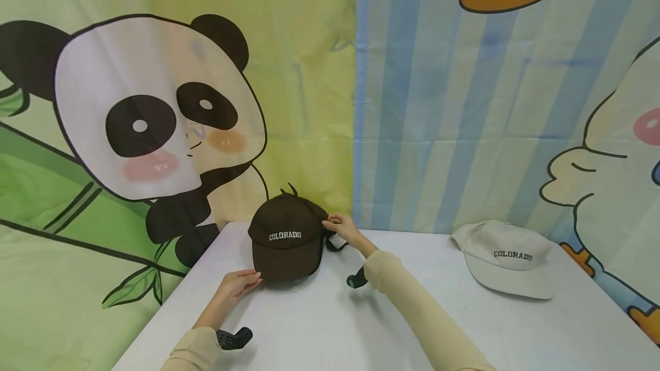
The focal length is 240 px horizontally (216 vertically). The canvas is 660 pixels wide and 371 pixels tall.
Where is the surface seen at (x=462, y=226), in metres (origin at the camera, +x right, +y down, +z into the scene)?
(0.373, 0.130, 0.692)

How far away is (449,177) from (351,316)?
444 mm

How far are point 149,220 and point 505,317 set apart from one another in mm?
811

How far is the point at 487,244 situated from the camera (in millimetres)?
627

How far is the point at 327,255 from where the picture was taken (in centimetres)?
66.1

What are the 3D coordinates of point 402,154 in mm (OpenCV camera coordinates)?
(172, -87, 599)

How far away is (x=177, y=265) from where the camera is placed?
617mm

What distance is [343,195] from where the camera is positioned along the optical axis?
699 millimetres

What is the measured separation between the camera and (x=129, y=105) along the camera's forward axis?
486 mm

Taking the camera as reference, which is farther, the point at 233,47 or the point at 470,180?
the point at 470,180

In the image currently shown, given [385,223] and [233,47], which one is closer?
[233,47]

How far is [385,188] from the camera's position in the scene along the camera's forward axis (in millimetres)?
660

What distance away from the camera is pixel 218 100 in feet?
1.936

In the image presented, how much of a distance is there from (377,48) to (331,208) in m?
0.463

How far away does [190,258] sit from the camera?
25.56 inches

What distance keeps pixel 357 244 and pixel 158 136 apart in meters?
0.498

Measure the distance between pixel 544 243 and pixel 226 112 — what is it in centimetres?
86.4

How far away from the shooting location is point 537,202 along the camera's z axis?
2.122 ft

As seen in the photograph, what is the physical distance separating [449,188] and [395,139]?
22.1cm

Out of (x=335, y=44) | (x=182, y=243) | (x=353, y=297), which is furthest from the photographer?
(x=182, y=243)

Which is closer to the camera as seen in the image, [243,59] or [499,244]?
[243,59]

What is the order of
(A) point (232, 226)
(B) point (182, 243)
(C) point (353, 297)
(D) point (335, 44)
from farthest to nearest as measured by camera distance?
1. (A) point (232, 226)
2. (B) point (182, 243)
3. (C) point (353, 297)
4. (D) point (335, 44)

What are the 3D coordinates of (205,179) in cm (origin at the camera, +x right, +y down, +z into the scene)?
(-35.3, -2.2, 67.2)
